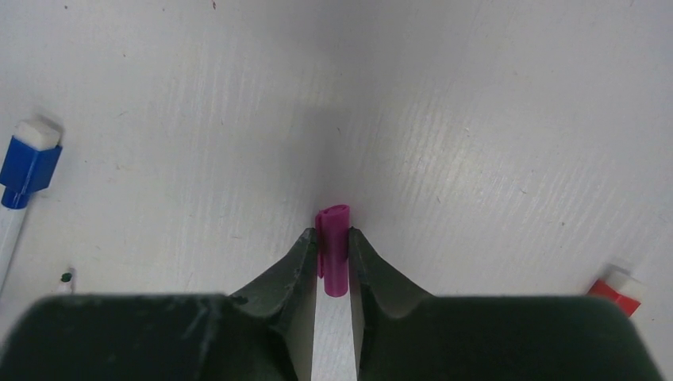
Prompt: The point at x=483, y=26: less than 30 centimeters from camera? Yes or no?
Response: yes

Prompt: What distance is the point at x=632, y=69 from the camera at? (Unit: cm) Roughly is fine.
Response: 13 centimeters

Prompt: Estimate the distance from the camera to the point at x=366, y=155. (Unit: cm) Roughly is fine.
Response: 14 centimeters

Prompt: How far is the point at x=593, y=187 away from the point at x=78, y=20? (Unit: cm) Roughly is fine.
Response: 22 centimeters

